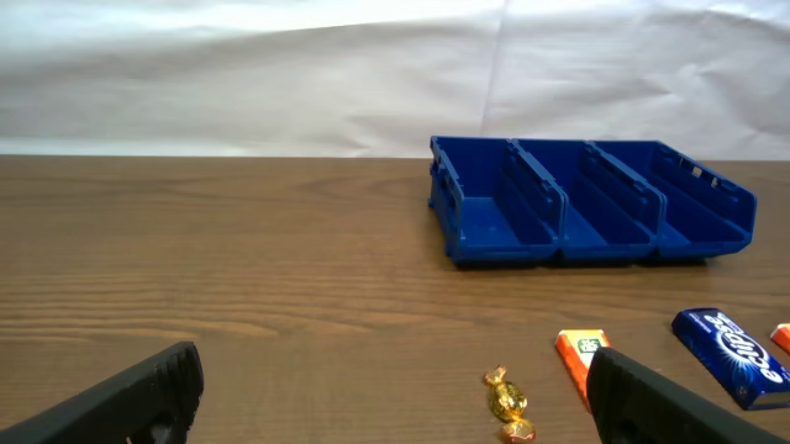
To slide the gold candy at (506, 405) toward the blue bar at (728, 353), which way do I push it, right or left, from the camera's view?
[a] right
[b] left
[a]
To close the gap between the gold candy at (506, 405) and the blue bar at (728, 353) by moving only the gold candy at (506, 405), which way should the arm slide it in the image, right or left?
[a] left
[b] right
[b]
